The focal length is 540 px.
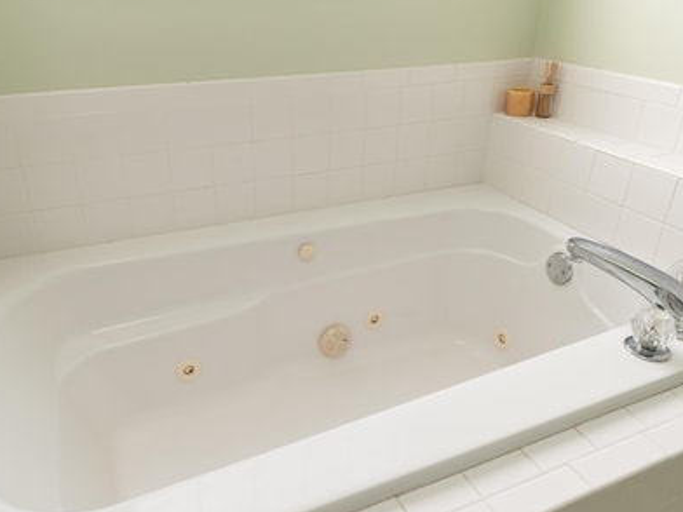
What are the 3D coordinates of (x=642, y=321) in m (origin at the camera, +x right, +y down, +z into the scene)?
(0.65, 0.14, 1.20)

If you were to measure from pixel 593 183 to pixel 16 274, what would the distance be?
68.2 inches

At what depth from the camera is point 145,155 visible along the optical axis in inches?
61.6

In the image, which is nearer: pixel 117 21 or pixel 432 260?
pixel 117 21

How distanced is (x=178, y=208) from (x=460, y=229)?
102 cm

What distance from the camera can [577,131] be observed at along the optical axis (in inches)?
73.0

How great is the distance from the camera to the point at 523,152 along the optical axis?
1.96 metres

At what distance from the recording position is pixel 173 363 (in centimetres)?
164

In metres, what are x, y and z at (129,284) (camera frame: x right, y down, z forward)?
(-0.64, 0.09, 1.59)

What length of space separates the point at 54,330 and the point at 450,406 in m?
1.10

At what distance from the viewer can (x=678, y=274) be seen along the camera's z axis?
139cm

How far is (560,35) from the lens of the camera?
1941 mm

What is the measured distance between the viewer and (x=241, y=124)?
1655 millimetres

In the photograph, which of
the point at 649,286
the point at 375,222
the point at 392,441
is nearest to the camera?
the point at 392,441

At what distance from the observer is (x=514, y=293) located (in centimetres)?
190

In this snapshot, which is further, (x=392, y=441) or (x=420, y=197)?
(x=420, y=197)

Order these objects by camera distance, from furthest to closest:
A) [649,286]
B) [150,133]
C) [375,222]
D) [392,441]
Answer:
[375,222], [150,133], [649,286], [392,441]

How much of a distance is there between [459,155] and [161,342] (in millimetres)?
1286

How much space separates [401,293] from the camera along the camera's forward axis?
6.48 ft

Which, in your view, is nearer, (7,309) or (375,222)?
(7,309)

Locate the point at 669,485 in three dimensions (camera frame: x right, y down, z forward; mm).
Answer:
(605, 422, 1049)

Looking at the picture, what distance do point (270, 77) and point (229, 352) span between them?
88 centimetres

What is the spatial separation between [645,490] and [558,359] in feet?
0.91
